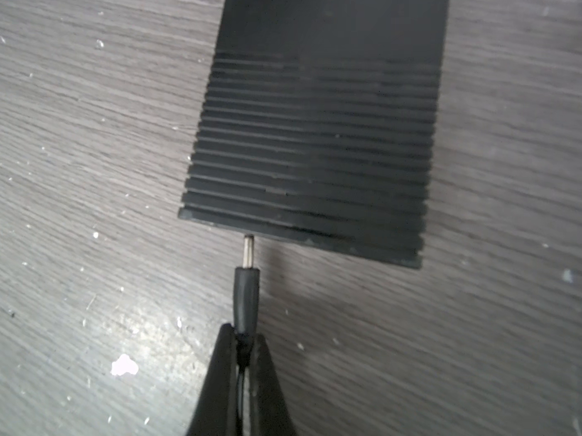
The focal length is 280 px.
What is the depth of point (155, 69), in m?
0.124
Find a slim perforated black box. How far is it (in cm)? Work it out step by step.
Location: (311, 158)
Endpoints: (209, 78), (436, 102)
Apparent size = sqrt((436 - 209)^2 + (102 - 78)^2) = 228 px
True size: about 6.9 cm
Distance from the camera = focal length * true size / apparent size = 280 * 6.9 / 228 = 8.5 cm
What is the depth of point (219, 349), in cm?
8.4
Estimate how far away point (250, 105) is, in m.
0.090
